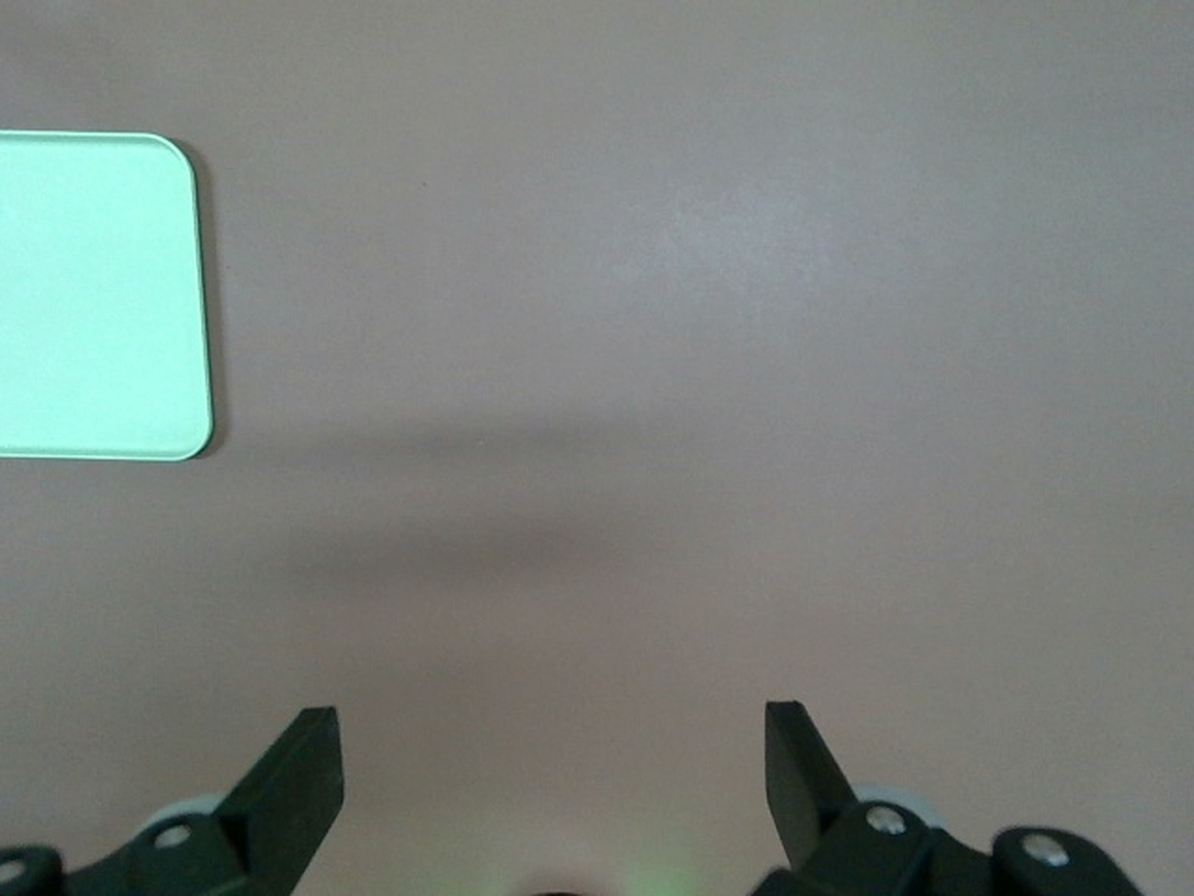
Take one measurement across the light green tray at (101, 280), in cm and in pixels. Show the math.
Actual size ≈ 26.8 cm
Edge pixels: (106, 135), (106, 458)
Apparent size = 458 − 135 = 323 px
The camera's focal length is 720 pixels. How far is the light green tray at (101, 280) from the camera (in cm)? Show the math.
Distance = focal length × actual size ÷ apparent size = 720 × 26.8 ÷ 323 = 59.7 cm
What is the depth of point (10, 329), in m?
0.607
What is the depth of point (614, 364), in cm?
60.2
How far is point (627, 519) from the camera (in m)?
0.627
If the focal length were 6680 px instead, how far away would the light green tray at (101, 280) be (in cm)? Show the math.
Distance = focal length × actual size ÷ apparent size = 6680 × 26.8 ÷ 323 = 554.3 cm
